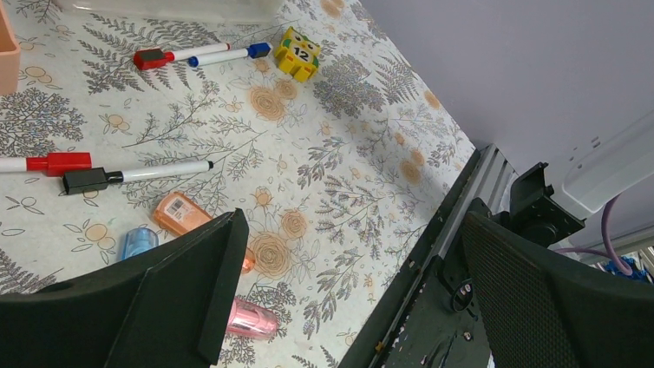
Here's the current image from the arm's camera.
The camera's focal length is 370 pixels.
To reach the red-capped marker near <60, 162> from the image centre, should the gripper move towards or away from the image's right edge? away from
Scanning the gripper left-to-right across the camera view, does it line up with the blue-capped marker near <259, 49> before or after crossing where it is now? before
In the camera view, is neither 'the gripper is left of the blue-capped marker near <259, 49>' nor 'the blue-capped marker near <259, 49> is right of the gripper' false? no
